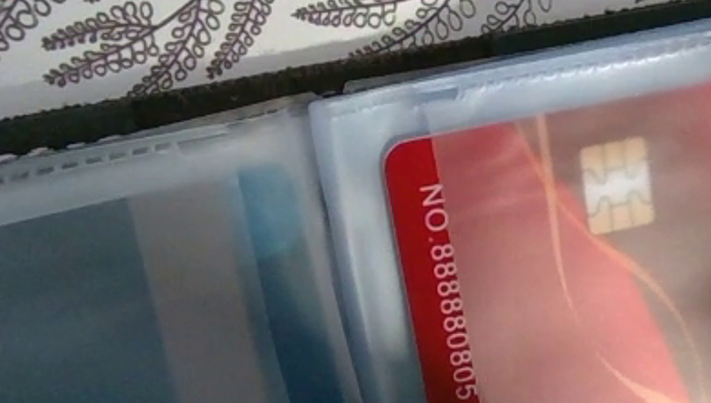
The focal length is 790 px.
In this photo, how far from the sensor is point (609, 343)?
0.095 m

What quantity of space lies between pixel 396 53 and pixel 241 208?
0.027 metres

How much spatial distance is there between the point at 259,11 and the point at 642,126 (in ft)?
0.152

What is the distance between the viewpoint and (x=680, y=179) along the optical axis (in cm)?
9.3

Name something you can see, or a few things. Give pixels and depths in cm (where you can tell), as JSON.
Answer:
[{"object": "clear sleeve", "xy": [544, 90]}, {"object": "red card", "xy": [617, 290], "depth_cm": 9.4}]

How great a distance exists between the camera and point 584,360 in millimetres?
95

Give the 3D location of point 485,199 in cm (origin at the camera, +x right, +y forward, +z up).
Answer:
(1.5, 9.0, 0.0)

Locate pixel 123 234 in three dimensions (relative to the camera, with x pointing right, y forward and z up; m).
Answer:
(-0.022, 0.080, -0.003)

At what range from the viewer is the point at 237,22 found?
0.287ft

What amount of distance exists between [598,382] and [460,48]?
45mm

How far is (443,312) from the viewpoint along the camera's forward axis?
0.092 m

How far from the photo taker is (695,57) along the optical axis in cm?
9.0

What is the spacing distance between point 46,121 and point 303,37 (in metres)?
0.028

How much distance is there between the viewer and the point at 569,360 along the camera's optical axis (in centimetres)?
9.5

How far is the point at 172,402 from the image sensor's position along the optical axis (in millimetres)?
83

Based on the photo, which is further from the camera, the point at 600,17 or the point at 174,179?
the point at 600,17
